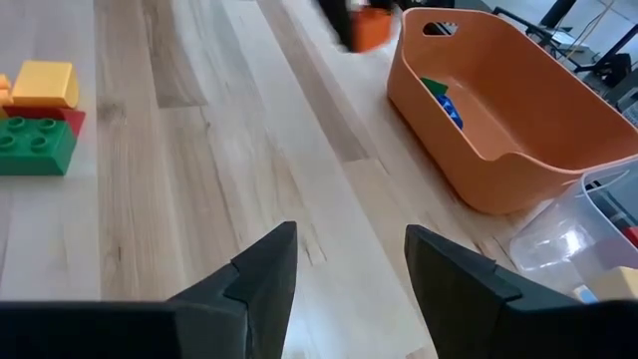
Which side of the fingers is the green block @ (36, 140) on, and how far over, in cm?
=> It comes to 18.9 cm to the left.
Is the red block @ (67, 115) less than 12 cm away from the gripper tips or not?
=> no
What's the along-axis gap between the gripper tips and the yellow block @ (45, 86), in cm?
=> 13.8 cm in the pointing direction.
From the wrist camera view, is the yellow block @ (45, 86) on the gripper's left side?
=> yes
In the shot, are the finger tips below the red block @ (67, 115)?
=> Yes.
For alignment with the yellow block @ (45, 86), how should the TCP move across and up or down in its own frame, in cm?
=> Shift 20.5 cm to the left and 3.9 cm up.
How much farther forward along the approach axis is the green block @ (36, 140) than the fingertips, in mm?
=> Approximately 100 mm.
